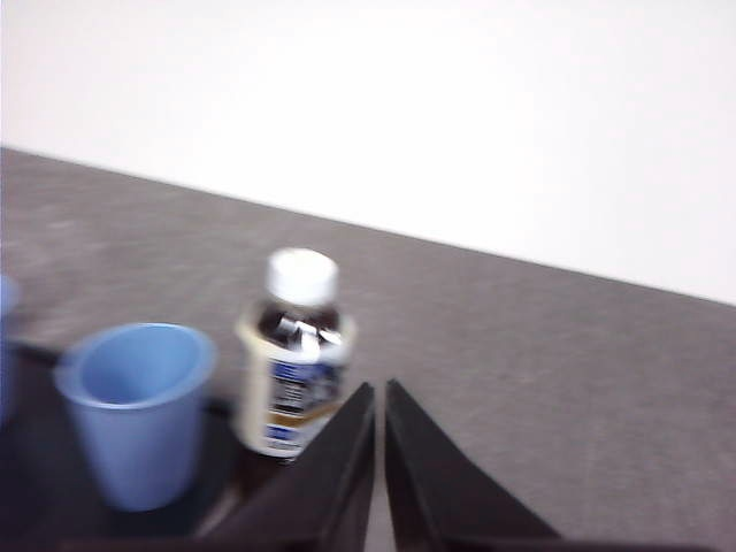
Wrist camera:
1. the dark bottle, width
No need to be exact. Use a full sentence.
Measured across, the dark bottle comes to 2 in.
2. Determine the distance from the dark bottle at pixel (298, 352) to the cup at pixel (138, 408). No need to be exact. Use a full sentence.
The distance from the dark bottle to the cup is 4 in.
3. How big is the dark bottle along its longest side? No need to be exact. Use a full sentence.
The estimate for the length of the dark bottle is 5 in.
